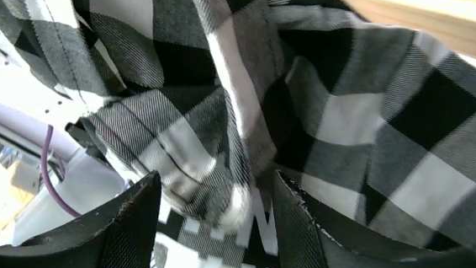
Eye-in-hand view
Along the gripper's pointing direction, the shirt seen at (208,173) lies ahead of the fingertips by 7 millimetres.
